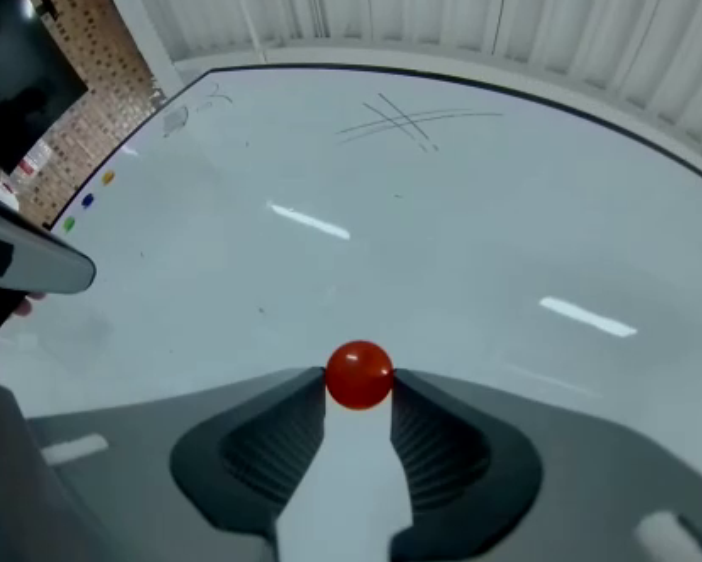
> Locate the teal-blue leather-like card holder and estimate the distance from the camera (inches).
No teal-blue leather-like card holder in view, so I can't say.
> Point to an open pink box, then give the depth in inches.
I can't tell, because I don't see any open pink box.
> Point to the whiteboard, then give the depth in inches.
(529,216), 10.9 inches
